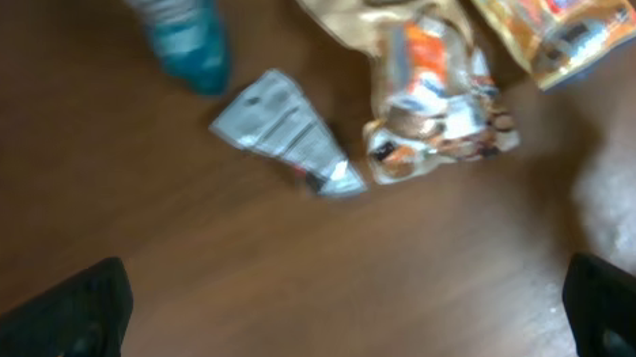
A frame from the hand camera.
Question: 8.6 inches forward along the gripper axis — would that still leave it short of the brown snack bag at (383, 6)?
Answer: yep

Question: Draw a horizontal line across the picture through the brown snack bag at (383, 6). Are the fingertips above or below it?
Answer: below

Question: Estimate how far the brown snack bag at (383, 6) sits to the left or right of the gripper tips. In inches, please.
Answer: right 1.2

